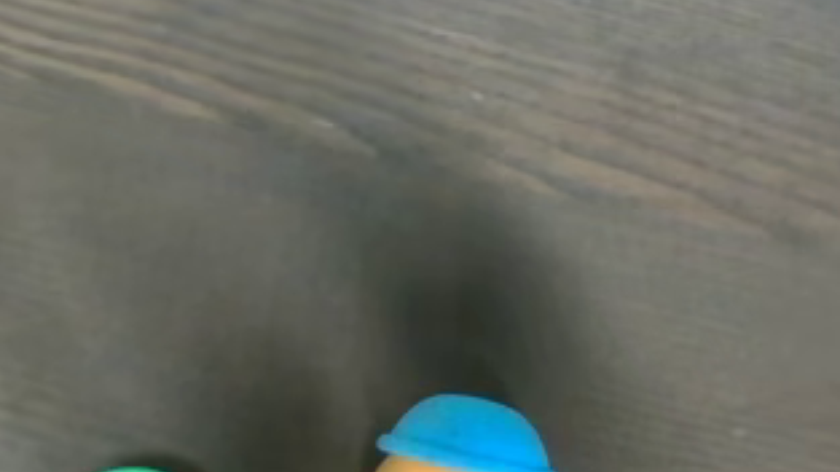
> Please tell me how long the blue cap at (468,435) is. (Unit: inches)
approximately 1.7 in
> the depth at the blue cap at (468,435) in inches?
approximately 9.8 in
